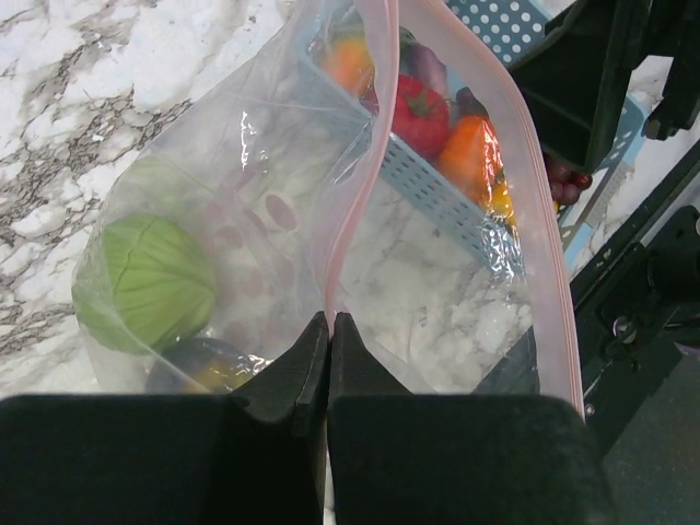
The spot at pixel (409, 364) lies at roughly 41cm from the camera.
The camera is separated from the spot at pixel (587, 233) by 38cm.
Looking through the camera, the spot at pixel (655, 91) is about 54cm away.
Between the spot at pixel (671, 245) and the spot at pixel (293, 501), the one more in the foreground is the spot at pixel (293, 501).
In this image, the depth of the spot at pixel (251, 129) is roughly 40cm.
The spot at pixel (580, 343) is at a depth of 46cm.
